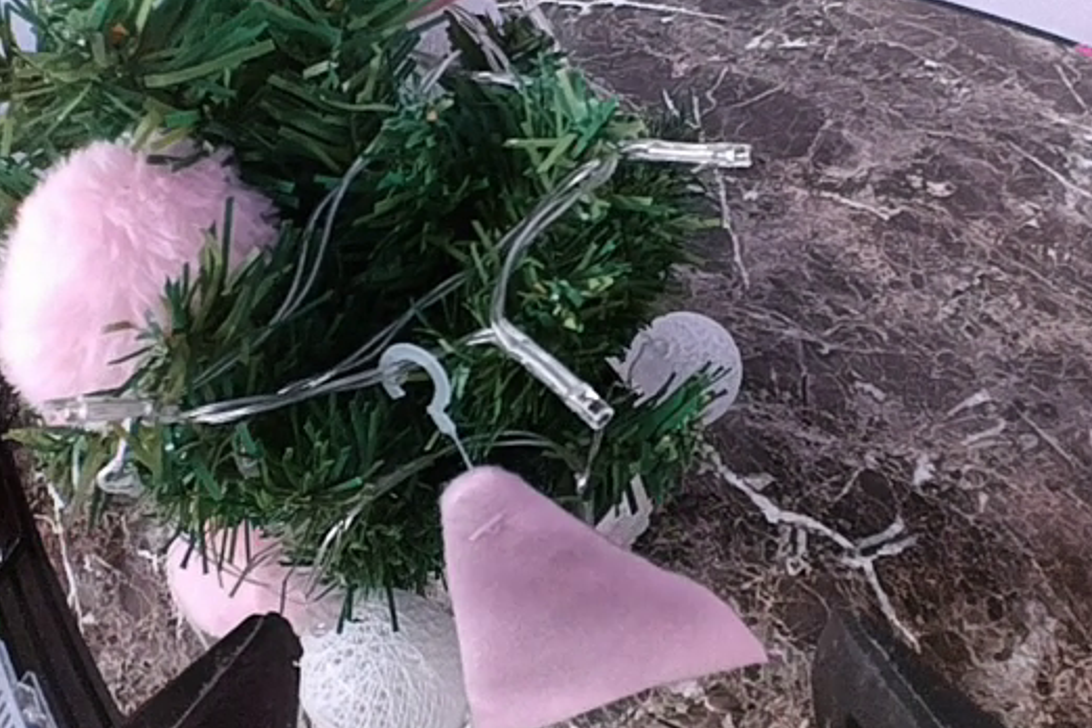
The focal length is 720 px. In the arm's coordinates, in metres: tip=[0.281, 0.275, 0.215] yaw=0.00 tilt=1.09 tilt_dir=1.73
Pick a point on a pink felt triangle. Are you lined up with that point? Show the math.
Pink felt triangle: pixel (570, 624)
Spot straight below the gripper: (708, 707)
Offset right in the image ≈ -0.014 m
Offset up in the image ≈ 0.014 m
Image right, in the arm's axes = (cos(yaw), sin(yaw)) = (cos(0.00), sin(0.00)) = (1.000, 0.000)
Image up, in the arm's axes = (-sin(yaw), cos(yaw)) = (0.000, 1.000)
Move = offset right · image right + offset up · image up = -0.014 · (1.000, 0.000) + 0.014 · (0.000, 1.000) = (-0.014, 0.014) m
Goal = tip + move = (0.281, 0.275) + (-0.014, 0.014) = (0.267, 0.289) m
Distance to move = √((-0.014)² + 0.014²) = 0.01980 m
Lined up (within 0.02 m)? 0.01980 < 0.02, so yes
